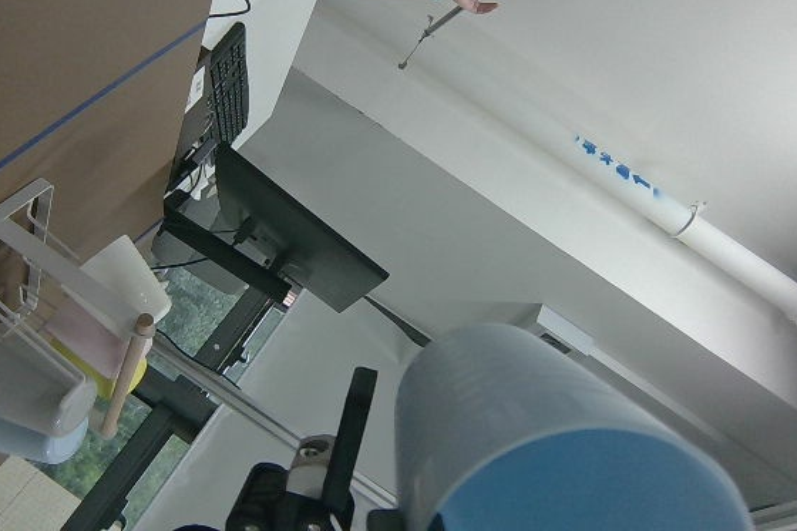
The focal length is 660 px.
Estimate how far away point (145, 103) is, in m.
0.729
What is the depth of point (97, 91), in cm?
61.4
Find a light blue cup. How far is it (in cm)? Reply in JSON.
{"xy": [514, 439], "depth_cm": 17.7}
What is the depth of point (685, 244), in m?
2.583
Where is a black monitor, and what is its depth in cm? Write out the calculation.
Location: (308, 252)
Endpoints: (215, 179), (361, 297)
Apparent size = √((361 − 215)² + (297 − 179)²) = 188 px
Real size ≈ 31.9 cm
Distance = focal length × real size / apparent size = 660 × 31.9 / 188 = 112.0 cm
